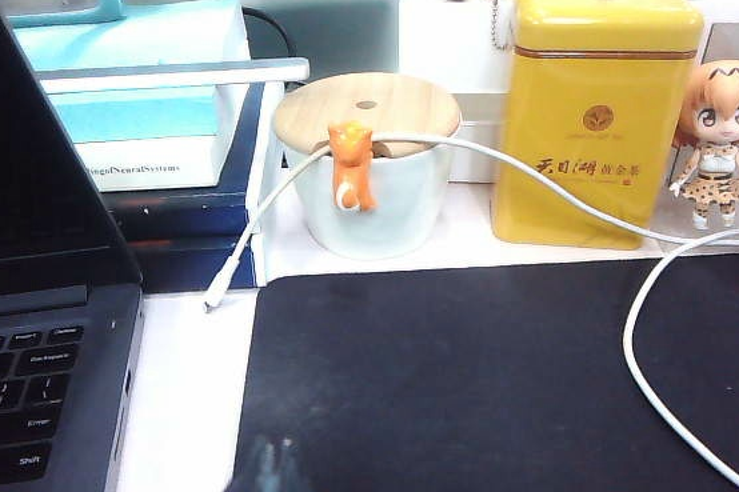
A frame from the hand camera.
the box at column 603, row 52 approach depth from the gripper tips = 22.8 centimetres
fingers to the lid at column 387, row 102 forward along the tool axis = 26.1 centimetres
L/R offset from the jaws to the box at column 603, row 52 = 13.1 centimetres to the right
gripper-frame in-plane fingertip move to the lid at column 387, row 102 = 3.2 centimetres to the right / 4.2 centimetres down
